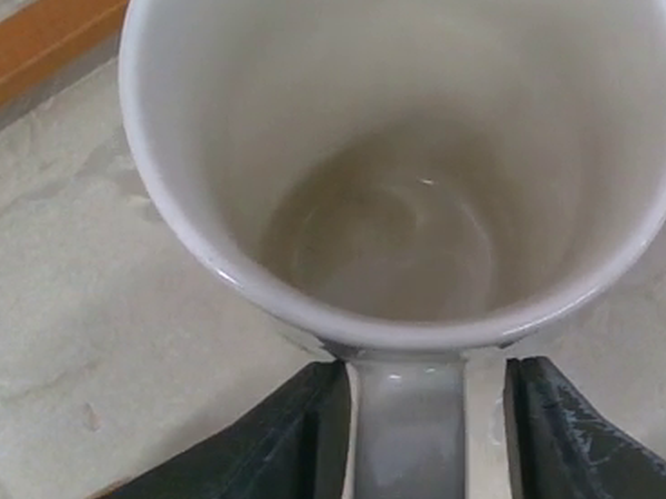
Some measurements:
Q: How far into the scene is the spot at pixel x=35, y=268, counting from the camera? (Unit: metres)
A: 0.270m
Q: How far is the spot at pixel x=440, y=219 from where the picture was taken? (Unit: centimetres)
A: 20.1cm
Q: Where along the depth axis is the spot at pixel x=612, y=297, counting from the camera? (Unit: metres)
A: 0.253m
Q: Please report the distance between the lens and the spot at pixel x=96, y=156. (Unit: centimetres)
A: 27.3cm
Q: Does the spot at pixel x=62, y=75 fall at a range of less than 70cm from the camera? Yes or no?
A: Yes
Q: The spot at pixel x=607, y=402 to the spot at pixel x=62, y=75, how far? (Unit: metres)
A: 0.212m
